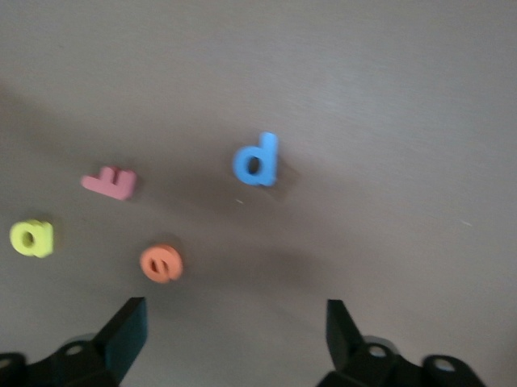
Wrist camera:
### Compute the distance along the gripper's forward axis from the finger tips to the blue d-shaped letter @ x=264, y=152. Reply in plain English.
Only counting the approach direction, the blue d-shaped letter @ x=264, y=152 is forward of the fingertip plane by 41 millimeters.

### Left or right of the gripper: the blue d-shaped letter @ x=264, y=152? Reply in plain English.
Horizontally, the blue d-shaped letter @ x=264, y=152 is offset from the gripper to the right.

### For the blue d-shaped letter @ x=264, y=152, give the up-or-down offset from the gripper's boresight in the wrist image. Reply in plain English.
To bring the jaws onto the blue d-shaped letter @ x=264, y=152 vertically in the wrist view, the gripper should travel 82 millimeters up.

